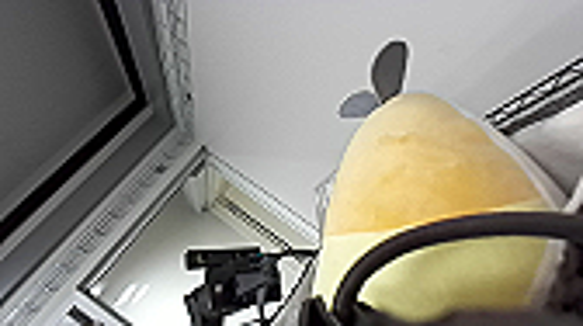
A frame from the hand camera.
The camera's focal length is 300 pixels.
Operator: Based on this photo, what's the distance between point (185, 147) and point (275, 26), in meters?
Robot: I'd say 1.042 m.
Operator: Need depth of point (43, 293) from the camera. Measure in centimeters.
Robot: Depth: 128.1 cm.
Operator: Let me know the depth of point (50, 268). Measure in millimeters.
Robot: Somewhere near 1292 mm.
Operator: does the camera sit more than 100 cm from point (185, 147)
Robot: yes
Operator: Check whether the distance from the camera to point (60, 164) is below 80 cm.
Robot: no
